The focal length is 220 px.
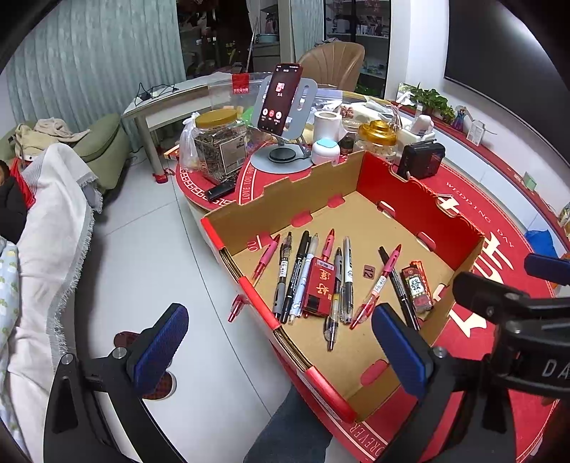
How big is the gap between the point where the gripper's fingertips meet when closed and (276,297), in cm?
12.6

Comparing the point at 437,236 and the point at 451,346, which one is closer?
the point at 451,346

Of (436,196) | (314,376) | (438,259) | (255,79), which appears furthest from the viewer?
(255,79)

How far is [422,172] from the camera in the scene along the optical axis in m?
0.41

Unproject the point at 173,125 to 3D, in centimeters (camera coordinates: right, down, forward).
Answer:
(-105.4, -116.9, 175.4)

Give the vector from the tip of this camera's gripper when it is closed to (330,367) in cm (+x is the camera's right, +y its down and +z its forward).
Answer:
(5.5, 9.9, 7.5)

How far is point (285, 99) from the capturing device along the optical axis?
0.36m

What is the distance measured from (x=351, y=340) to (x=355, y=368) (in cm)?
3.4

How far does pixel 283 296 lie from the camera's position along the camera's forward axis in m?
0.25

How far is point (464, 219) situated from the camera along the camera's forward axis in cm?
22.5

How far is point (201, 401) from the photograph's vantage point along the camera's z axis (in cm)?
49.3

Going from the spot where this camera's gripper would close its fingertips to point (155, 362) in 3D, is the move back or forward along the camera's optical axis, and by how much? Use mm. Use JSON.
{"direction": "back", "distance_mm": 63}

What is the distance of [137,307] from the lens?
696 mm

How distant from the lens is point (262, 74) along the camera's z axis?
17.53 inches

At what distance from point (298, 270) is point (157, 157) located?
126.5cm

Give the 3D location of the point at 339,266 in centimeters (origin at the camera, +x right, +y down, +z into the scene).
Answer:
(7.7, 3.1, 27.4)

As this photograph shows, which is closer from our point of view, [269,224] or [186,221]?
[269,224]

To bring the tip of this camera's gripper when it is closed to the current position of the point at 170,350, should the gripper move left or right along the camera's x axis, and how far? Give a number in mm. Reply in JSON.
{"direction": "left", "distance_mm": 50}

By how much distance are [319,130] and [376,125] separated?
131 millimetres

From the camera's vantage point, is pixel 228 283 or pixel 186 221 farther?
pixel 186 221

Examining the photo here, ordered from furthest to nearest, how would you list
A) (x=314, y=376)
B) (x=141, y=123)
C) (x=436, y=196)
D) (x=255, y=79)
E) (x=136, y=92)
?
(x=136, y=92) > (x=141, y=123) > (x=255, y=79) > (x=436, y=196) > (x=314, y=376)

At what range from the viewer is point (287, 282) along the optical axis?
274 millimetres

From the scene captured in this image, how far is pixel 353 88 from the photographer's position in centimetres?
106.2

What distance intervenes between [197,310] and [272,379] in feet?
1.13

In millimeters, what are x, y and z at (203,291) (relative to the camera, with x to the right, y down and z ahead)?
(-277, 175, 749)

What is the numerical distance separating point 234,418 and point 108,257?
94.2cm

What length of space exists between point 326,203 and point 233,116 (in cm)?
31.4
